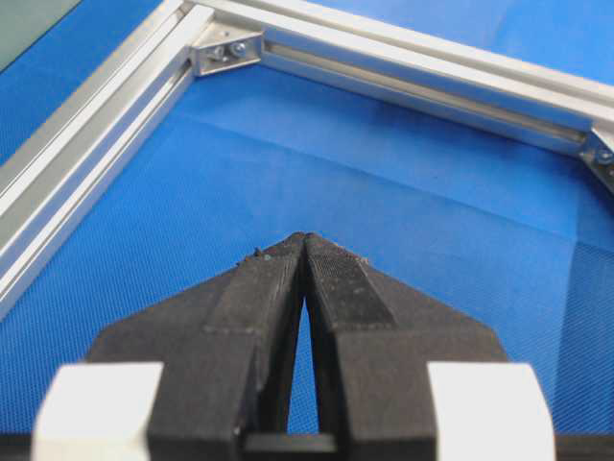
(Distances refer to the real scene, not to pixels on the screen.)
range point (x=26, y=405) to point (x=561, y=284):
22 cm
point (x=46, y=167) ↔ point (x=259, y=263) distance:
17 cm
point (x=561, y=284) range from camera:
27 cm
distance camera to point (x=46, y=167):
26 cm
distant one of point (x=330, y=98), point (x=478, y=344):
point (x=330, y=98)
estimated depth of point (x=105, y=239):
27 cm
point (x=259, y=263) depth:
12 cm
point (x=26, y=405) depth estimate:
22 cm
